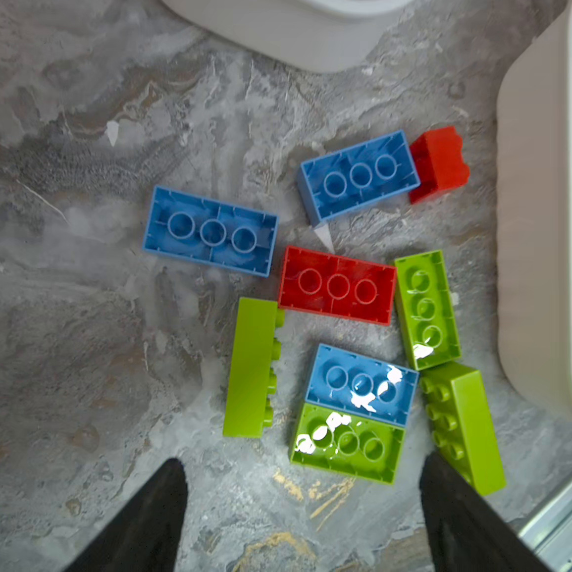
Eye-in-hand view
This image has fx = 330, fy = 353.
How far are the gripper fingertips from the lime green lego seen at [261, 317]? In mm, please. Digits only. 83
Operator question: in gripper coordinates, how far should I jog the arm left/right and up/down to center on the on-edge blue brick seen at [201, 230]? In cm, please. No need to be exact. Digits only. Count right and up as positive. -5, 3
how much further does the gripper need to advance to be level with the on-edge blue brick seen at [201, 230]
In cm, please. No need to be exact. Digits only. 10
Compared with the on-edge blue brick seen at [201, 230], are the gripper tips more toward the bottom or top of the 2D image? bottom
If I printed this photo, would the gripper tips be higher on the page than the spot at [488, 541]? yes
